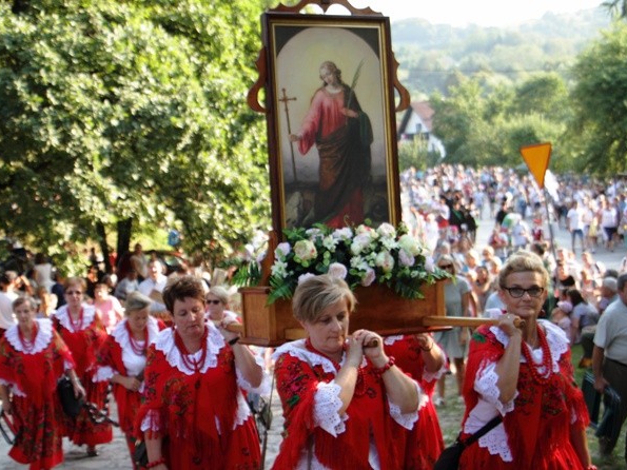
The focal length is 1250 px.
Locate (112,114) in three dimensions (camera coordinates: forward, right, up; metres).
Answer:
(19.83, -3.18, 1.91)

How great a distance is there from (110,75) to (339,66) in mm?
13687

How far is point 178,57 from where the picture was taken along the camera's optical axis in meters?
21.3

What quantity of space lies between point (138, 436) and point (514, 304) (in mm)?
2708

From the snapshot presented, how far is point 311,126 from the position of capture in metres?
7.27

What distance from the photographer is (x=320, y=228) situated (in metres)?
7.12

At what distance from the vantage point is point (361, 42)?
7.47 m

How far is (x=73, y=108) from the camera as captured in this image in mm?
19361

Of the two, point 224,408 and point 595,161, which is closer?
point 224,408

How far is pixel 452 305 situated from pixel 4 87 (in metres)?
7.90

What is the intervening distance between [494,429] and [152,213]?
15.0 meters

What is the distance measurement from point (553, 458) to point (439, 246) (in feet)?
67.8

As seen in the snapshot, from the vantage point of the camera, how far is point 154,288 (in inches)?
721

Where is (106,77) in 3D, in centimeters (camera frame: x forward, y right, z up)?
(2052, -338, 258)

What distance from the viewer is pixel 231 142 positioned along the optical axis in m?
22.3

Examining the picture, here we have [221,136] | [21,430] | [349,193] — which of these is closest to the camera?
[349,193]

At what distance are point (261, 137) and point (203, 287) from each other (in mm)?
15635

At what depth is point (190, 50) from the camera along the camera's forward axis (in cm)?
2205

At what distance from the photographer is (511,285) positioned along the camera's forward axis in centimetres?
619

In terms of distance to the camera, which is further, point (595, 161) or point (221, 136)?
point (595, 161)

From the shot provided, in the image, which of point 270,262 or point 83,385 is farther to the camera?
point 83,385

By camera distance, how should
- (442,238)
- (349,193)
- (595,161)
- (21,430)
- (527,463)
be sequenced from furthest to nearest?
1. (595,161)
2. (442,238)
3. (21,430)
4. (349,193)
5. (527,463)

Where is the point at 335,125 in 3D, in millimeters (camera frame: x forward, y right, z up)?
(7348, 130, 639)
